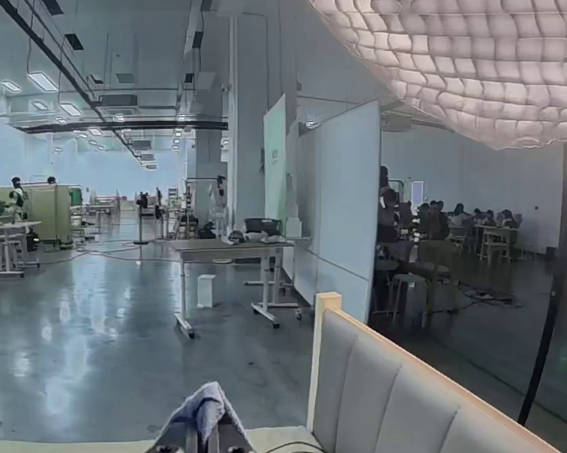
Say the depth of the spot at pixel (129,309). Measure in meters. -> The depth is 3.43 metres.
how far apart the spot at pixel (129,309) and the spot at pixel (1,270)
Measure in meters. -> Estimated: 2.77 metres.
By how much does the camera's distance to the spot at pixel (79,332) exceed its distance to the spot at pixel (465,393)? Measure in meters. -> About 2.20 metres further away.
